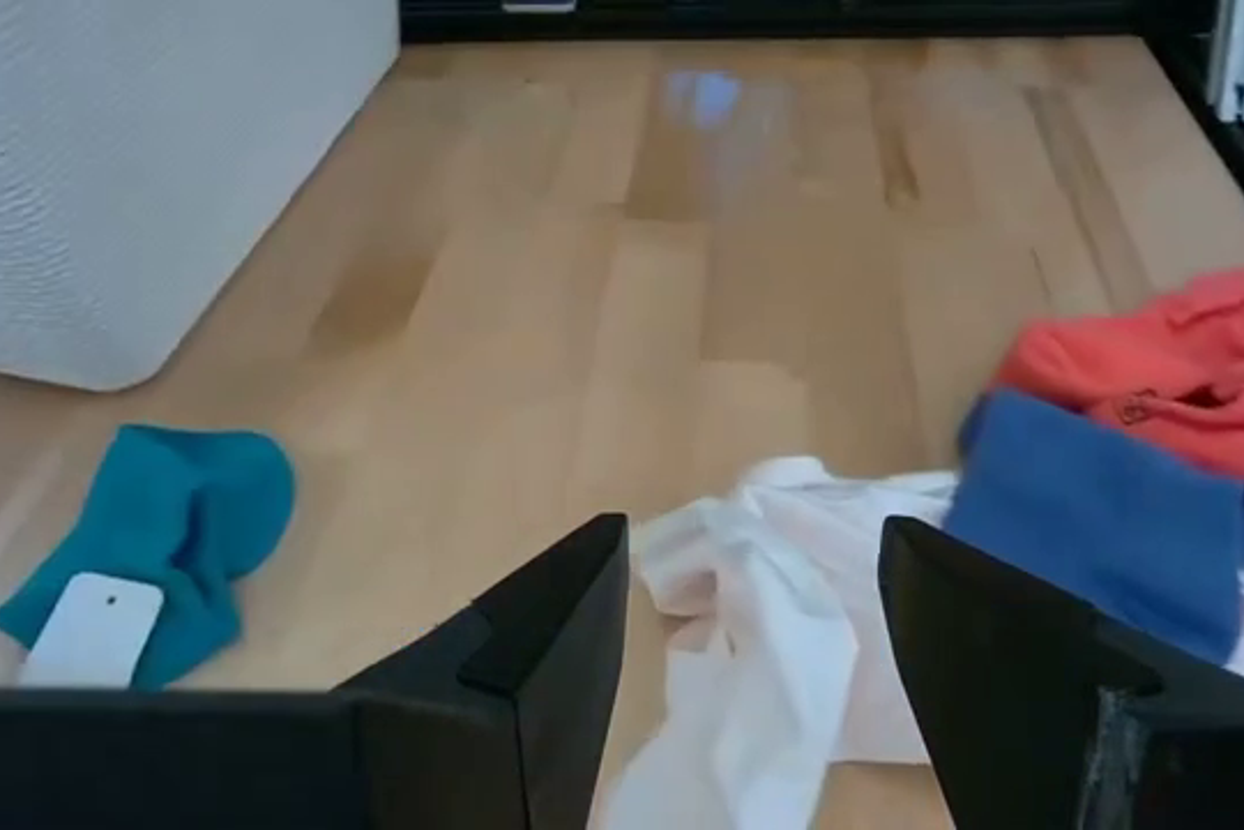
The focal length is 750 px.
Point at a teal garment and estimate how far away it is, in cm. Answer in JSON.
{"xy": [185, 517], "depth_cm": 25.3}
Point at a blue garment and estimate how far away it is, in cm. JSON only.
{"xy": [1081, 506], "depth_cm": 23.6}
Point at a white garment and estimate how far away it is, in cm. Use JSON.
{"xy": [759, 561], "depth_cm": 21.2}
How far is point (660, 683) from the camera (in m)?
0.240
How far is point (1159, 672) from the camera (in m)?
0.061
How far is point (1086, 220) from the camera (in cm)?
38.8
